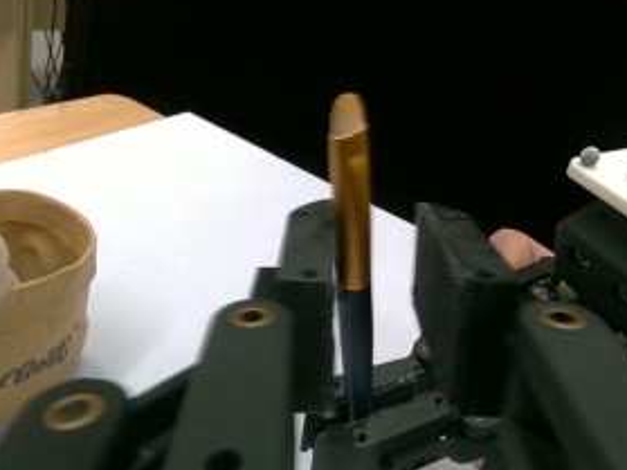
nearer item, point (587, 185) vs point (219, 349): point (219, 349)
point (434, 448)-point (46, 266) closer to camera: point (434, 448)
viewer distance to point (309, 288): 72 mm
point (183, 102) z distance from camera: 1275 mm
